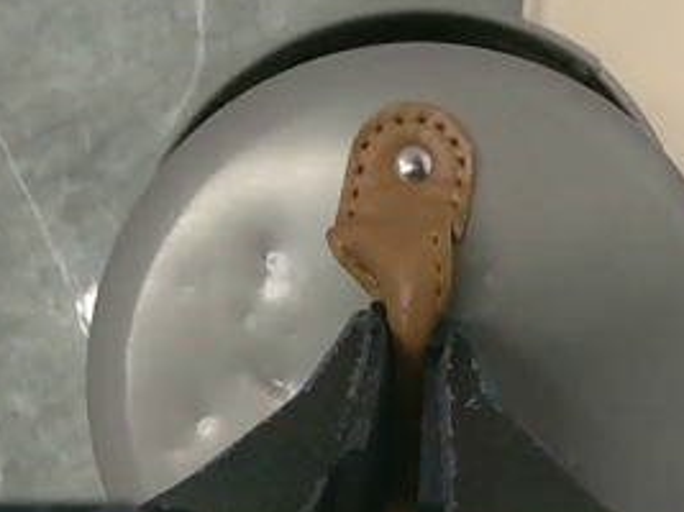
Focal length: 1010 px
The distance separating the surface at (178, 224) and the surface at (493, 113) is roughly 5.2 centimetres.
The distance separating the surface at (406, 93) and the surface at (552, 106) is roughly 2.3 centimetres.
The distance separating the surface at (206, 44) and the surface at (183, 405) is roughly 20.9 centimetres.
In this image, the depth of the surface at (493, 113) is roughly 15.3 centimetres.
